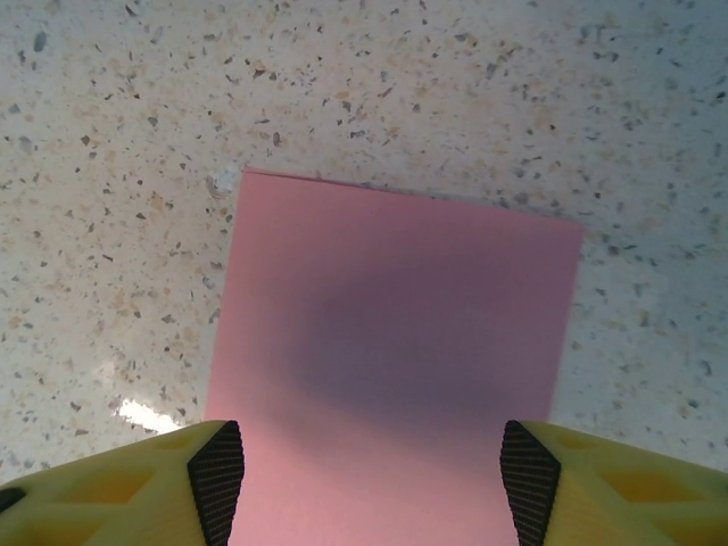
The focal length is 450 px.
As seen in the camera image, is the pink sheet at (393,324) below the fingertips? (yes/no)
No
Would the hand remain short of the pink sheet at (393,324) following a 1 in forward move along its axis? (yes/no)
Yes
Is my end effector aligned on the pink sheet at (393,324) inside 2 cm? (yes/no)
Yes
